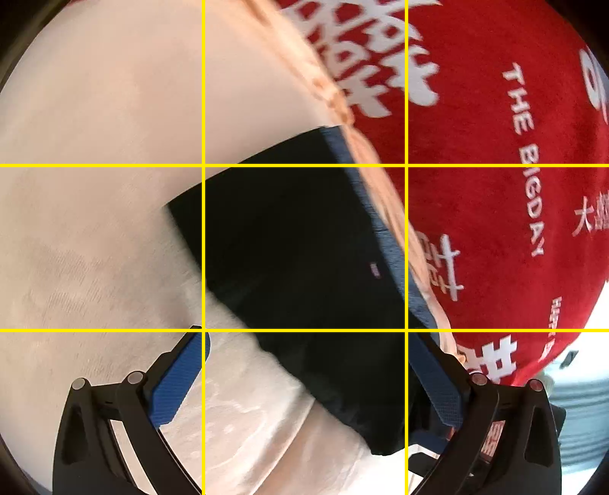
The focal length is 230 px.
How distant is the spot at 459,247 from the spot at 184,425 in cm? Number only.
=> 36.1
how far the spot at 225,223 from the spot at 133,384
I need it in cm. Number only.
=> 10.0
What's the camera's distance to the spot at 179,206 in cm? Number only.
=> 11.4
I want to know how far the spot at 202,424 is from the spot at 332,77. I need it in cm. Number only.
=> 33.0
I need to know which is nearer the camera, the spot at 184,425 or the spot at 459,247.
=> spot at 184,425
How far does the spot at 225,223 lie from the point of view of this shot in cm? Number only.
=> 13.2
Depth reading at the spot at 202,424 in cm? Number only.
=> 10.7
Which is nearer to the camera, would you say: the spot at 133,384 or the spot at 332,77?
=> spot at 133,384
